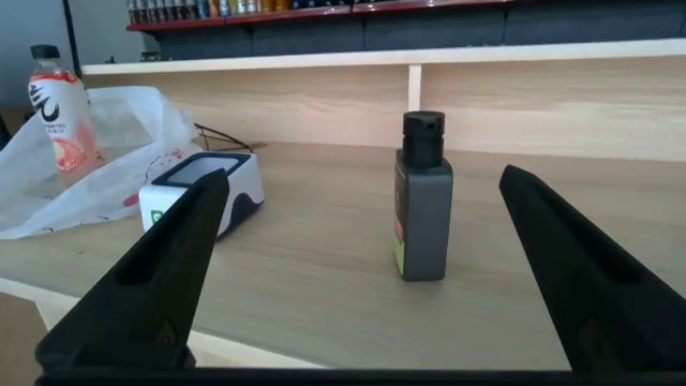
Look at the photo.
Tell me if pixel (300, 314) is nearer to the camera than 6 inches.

no

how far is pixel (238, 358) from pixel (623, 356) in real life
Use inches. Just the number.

9.8

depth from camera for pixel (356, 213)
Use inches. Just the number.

17.1

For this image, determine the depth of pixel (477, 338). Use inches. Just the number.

9.9

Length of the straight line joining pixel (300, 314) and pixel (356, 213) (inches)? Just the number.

6.9

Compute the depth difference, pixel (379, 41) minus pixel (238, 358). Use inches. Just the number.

69.2

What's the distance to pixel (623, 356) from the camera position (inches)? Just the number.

2.6

